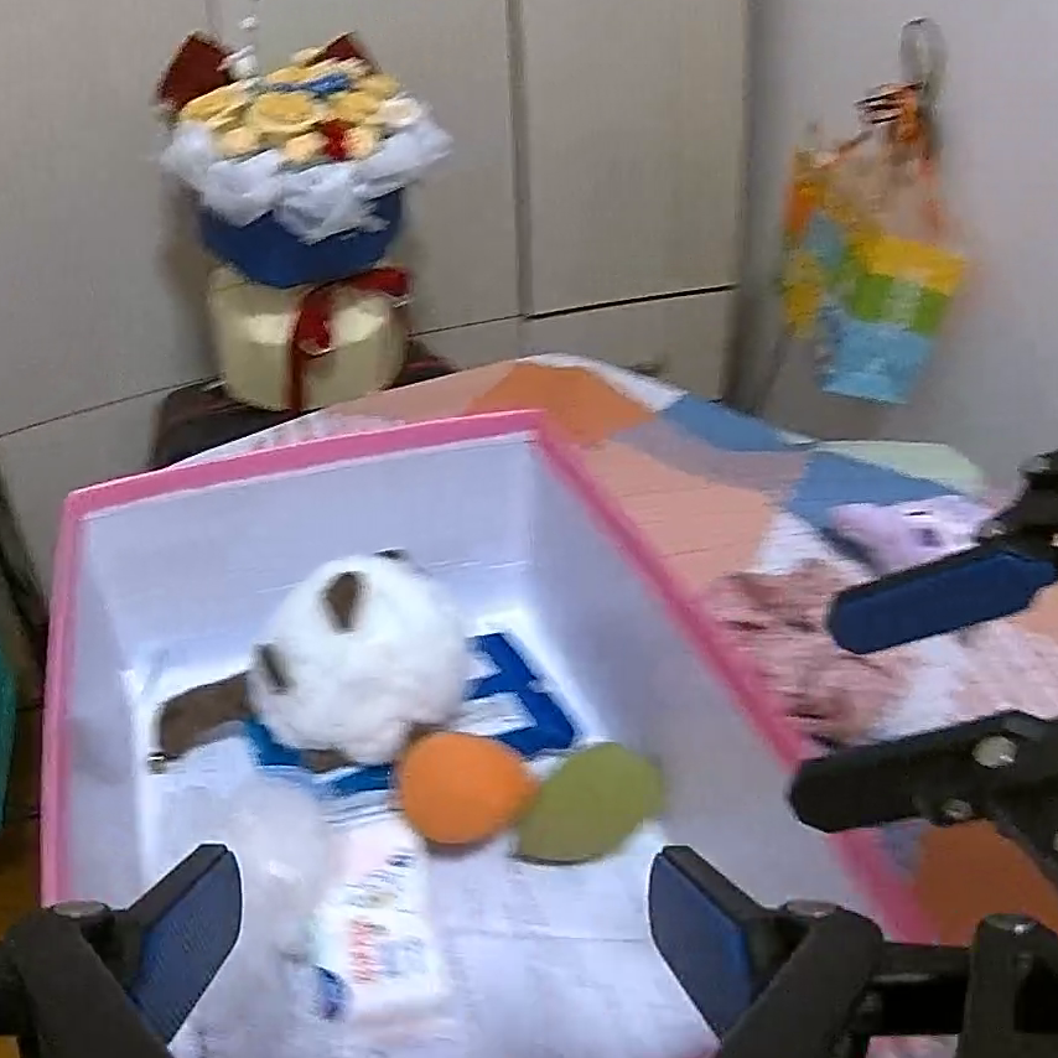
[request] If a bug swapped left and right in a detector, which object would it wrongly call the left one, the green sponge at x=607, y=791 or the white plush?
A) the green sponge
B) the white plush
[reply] A
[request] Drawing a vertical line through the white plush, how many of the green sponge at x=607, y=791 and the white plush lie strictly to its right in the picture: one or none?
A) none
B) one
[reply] B
